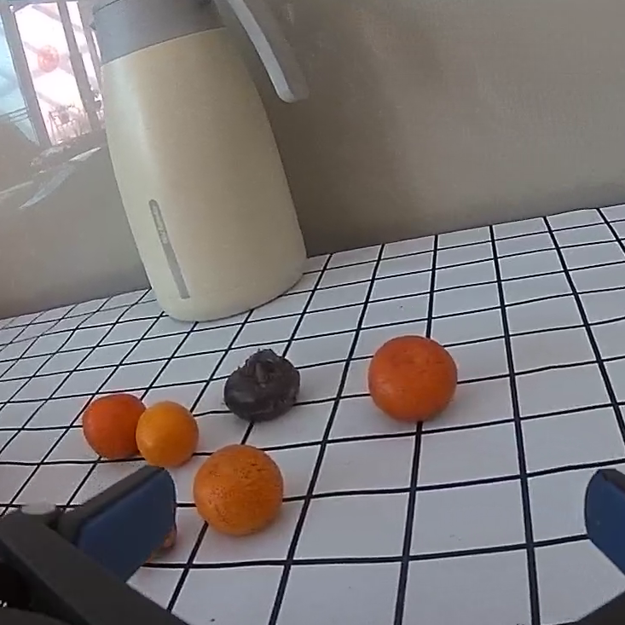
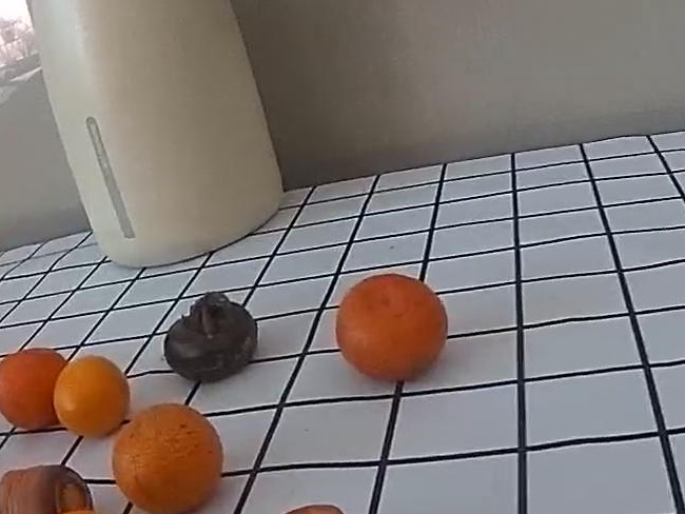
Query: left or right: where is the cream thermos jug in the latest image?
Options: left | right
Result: left
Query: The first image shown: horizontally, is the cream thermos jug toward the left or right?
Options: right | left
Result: left
